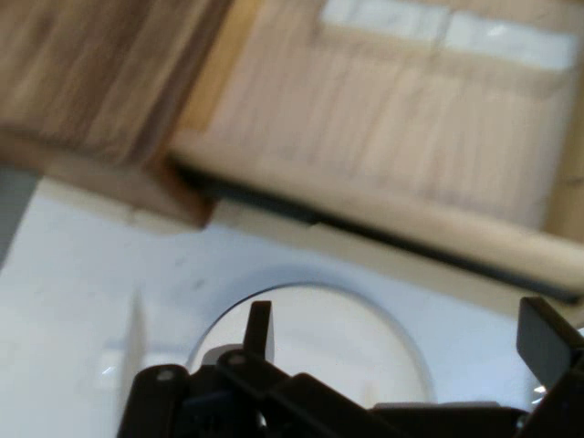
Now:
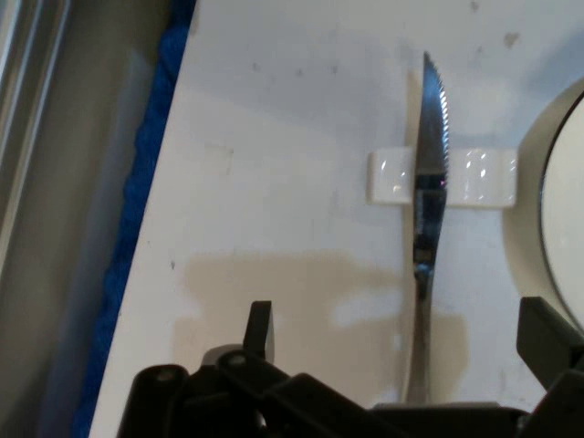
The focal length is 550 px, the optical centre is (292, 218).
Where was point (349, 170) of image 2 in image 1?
[84, 369]
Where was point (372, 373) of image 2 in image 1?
out of view
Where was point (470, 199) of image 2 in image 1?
hidden
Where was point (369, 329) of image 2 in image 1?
out of view
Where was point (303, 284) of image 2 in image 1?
out of view
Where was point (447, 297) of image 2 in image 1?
out of view
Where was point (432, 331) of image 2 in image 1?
out of view
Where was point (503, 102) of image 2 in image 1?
[187, 326]
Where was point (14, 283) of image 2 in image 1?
out of view
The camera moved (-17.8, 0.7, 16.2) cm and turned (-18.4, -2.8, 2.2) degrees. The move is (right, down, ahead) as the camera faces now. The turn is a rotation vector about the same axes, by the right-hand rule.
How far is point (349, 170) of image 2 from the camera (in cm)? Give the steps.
Match in image 1: (84, 369)
Lens distortion: small
Without the rotation = (84, 369) rotated by (18.4, 2.8, -2.2) degrees = (123, 195)
Shift in x = 123 − 349 = -226 px
Pixels from centre = 123 − 292 = -169 px
Depth = (focal length × move right − pixels from centre × move ahead) / shift = (550 × (-17.8) − (-169) × 16.2) / (-226) = (-9790 − (-2737.8)) / (-226) = -7052.2 / (-226) = 31.2 cm
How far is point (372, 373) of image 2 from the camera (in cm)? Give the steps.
Match in image 1: out of view, so can't triangulate
Depth by eye ≈ 31.1 cm
